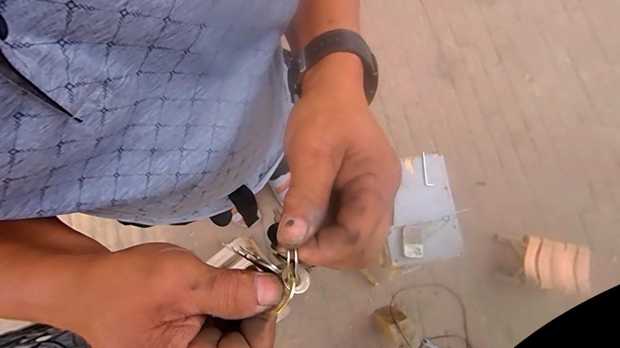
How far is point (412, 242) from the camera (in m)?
0.860
